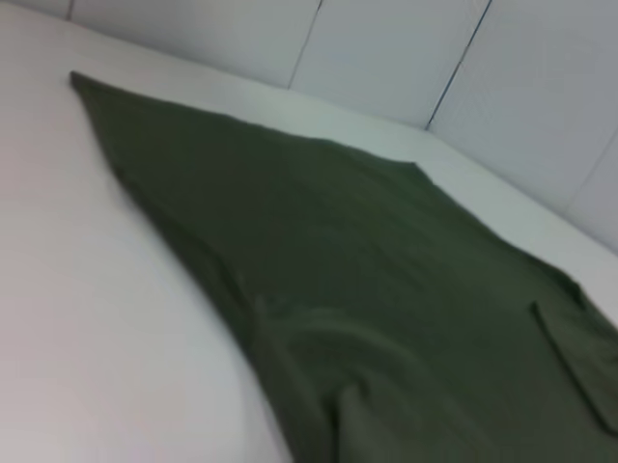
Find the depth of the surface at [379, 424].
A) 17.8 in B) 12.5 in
B
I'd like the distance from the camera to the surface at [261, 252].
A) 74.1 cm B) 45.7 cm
B
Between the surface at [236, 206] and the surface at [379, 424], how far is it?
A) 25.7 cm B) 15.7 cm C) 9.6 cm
A
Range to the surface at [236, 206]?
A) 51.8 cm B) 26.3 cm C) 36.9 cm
A
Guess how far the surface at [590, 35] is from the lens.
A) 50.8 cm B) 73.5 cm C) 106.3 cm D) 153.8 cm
C
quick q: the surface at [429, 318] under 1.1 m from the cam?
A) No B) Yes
B
